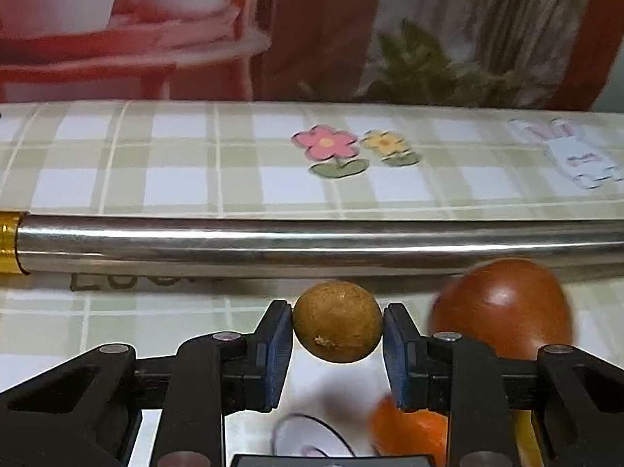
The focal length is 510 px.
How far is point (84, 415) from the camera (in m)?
0.068
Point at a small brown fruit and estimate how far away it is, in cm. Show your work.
Position in the image: (337, 318)
Opposite edges: (337, 281), (337, 362)
Size in pixels = 362 - 281 = 81 px
Actual size: about 2.4 cm
Depth = focal length * actual size / size in pixels = 510 * 2.4 / 81 = 15.1 cm
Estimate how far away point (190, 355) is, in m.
0.097
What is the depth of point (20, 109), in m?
0.310
